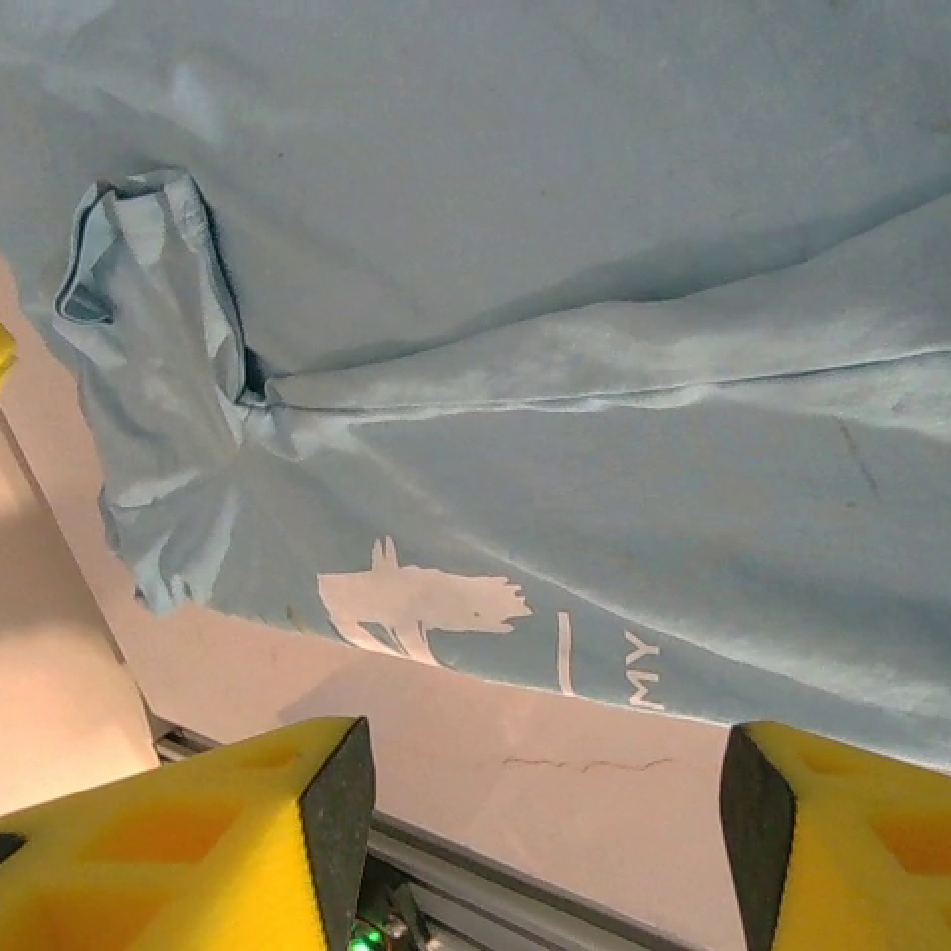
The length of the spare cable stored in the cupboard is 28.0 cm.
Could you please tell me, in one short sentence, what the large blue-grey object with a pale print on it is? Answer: It is a piece of clothing that looks like a shirt.
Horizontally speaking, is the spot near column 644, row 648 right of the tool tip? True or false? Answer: True
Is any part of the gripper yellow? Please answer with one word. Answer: Yes
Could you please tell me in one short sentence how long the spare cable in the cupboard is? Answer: The spare cable is 28.0 cm long.
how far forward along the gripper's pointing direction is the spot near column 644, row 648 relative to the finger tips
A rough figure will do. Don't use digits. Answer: Twelve centimetres
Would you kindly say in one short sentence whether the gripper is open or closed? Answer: The gripper is open.
